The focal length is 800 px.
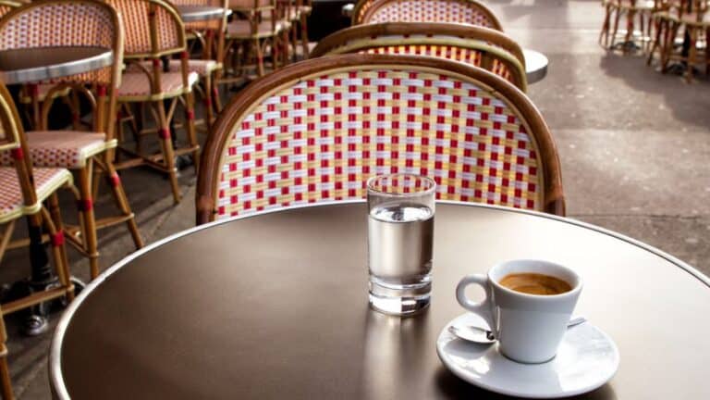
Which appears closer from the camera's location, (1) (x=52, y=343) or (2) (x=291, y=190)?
(1) (x=52, y=343)

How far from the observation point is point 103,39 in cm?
289

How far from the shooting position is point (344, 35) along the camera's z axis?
182 centimetres

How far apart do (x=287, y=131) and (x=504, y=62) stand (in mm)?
643

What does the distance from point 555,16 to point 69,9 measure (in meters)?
8.78

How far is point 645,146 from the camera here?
4.29m

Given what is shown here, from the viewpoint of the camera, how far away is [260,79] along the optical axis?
4.63ft

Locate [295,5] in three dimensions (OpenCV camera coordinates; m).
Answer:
(-0.50, -1.65, 6.73)

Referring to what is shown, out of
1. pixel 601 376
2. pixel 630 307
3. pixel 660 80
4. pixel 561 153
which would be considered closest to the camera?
pixel 601 376

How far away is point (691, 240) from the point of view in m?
3.03

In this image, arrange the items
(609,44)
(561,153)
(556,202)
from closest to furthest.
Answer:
(556,202), (561,153), (609,44)

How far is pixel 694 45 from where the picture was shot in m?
5.87

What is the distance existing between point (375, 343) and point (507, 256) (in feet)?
0.80

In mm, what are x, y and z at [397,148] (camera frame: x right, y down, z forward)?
(79, -96, 1491)

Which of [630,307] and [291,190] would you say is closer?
[630,307]

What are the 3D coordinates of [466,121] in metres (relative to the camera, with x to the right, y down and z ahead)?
(0.20, -0.14, 1.46)

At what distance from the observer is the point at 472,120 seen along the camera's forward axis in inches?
57.1

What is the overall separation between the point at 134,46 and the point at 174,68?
0.61m

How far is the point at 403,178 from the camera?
2.86 ft

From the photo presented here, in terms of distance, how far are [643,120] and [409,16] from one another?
268 centimetres

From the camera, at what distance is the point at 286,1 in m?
6.18

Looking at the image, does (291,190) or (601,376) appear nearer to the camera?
(601,376)

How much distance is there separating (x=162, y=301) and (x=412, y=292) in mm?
259
